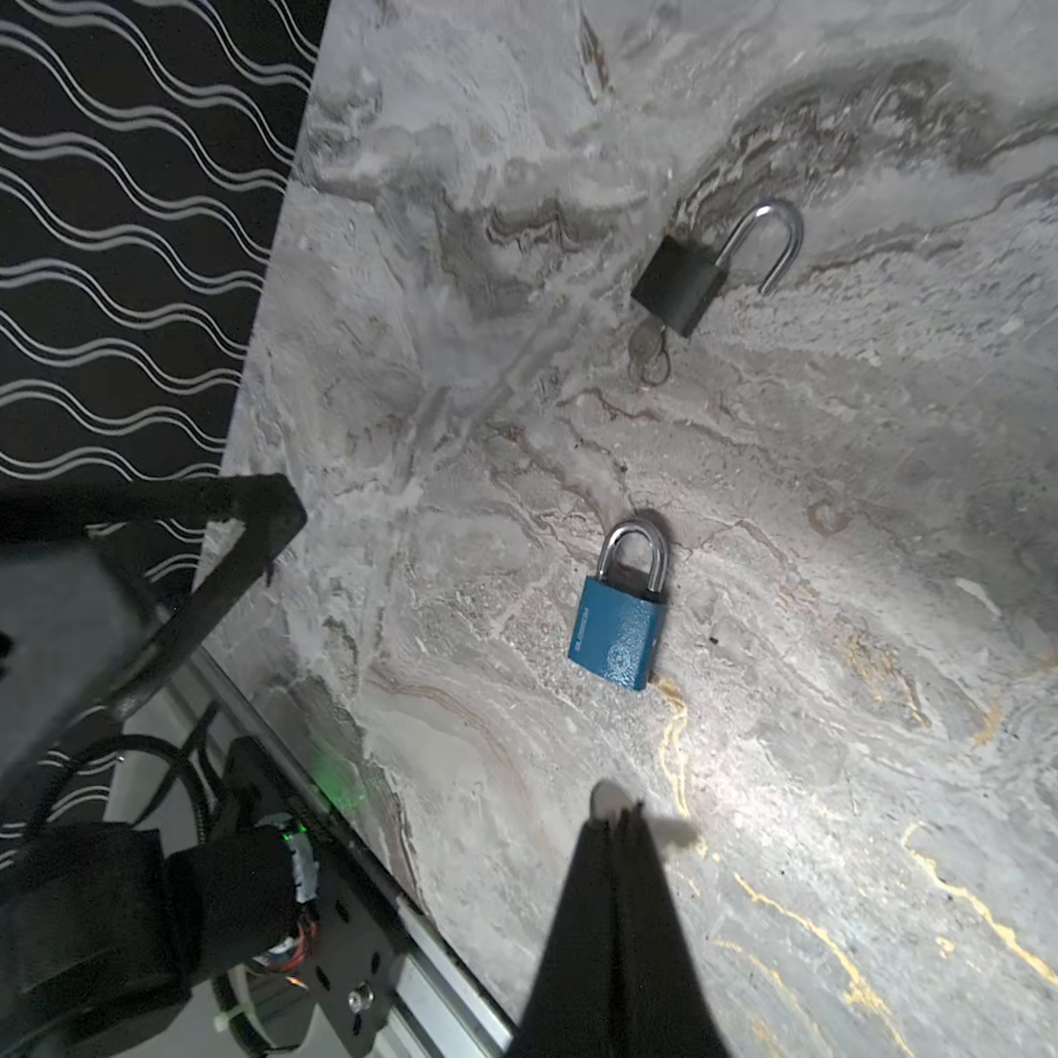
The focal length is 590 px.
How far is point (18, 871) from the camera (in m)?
0.26
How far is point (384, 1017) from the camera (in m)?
0.31
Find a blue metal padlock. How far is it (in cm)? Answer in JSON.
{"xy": [618, 622], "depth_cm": 23.9}
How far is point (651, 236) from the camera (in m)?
0.26
